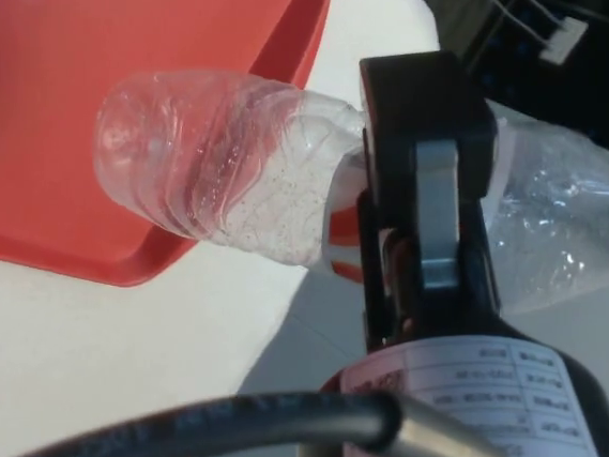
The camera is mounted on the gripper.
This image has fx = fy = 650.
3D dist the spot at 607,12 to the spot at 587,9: 0.08 metres
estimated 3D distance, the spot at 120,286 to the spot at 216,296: 0.14 metres
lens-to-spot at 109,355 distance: 0.49 metres
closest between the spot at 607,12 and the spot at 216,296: the spot at 216,296
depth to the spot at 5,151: 0.34 metres
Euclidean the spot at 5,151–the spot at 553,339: 1.03 metres
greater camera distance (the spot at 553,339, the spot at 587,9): the spot at 587,9
